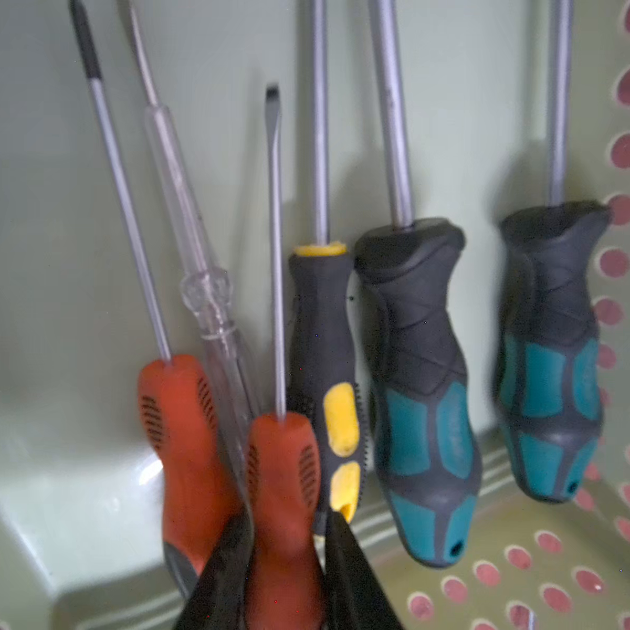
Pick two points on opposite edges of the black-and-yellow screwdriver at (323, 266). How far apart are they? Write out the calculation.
True size ≈ 1.7 cm
Edges: (290, 269), (352, 265)
Size in the image = sqrt((352 - 290)^2 + (269 - 265)^2) = 62 px
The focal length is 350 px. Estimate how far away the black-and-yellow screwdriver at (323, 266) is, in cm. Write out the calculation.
Depth = focal length * true size / size in the image = 350 * 1.7 / 62 = 9.6 cm
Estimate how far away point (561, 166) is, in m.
0.110
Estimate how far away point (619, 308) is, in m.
0.107
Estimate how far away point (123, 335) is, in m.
0.099
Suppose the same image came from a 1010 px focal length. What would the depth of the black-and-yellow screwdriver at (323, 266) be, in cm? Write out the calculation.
Depth = focal length * true size / size in the image = 1010 * 1.7 / 62 = 27.7 cm
